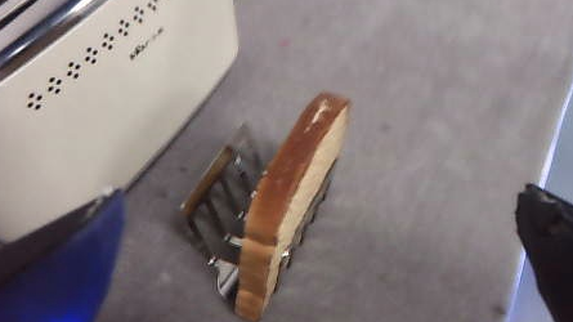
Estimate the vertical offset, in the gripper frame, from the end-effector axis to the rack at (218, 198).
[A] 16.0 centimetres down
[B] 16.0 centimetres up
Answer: [A]
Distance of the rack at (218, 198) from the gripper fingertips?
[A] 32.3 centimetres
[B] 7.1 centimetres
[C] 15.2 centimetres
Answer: [A]
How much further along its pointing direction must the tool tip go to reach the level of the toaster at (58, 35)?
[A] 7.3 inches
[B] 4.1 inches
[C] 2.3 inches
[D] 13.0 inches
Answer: [A]
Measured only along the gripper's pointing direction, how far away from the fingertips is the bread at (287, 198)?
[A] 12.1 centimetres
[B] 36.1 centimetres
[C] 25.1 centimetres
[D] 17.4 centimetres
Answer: [A]
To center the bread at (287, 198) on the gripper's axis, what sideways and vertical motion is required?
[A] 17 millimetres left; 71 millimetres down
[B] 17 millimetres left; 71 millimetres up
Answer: [A]
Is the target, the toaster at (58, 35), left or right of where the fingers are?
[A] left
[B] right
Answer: [A]
